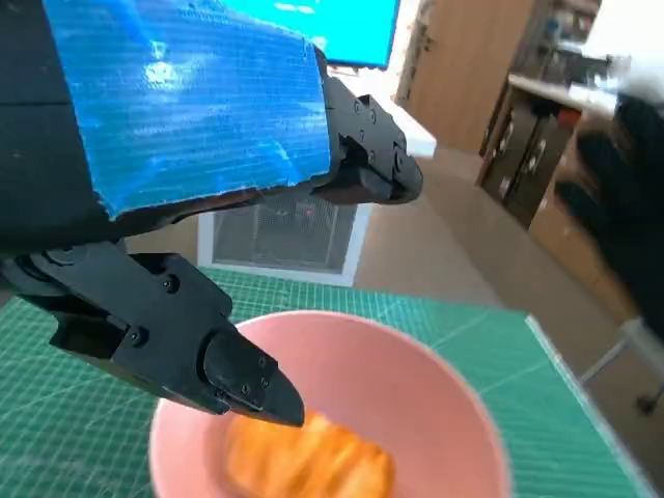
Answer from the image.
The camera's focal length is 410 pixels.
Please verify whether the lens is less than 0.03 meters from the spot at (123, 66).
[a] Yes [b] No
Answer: b
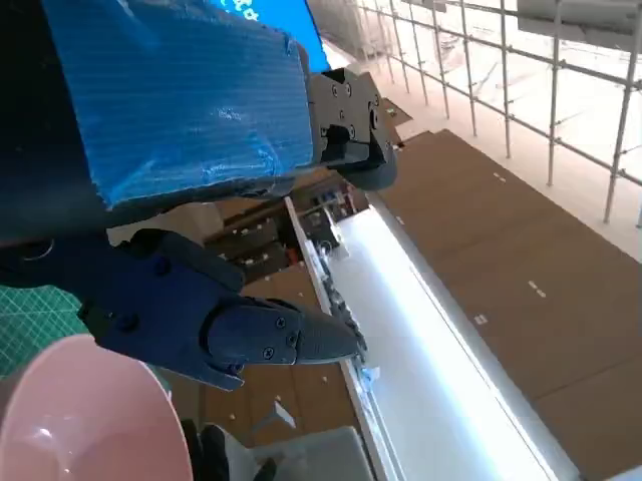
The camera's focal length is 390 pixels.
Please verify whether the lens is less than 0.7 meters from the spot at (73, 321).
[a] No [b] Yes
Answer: b
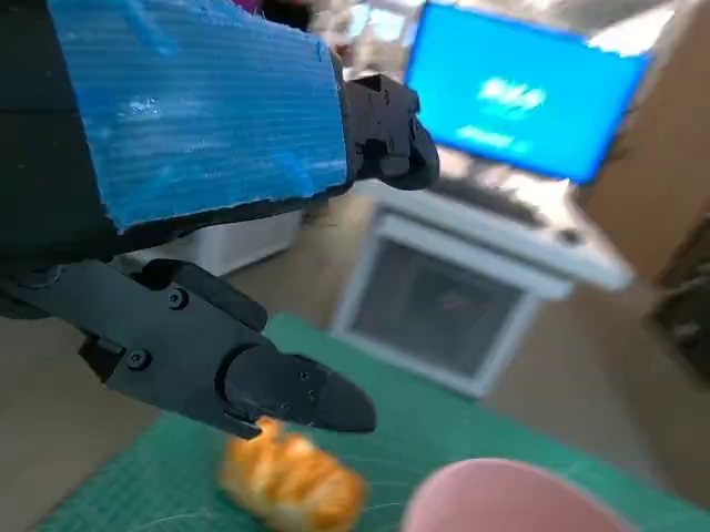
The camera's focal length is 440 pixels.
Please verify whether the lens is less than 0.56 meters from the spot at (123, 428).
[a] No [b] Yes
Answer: a
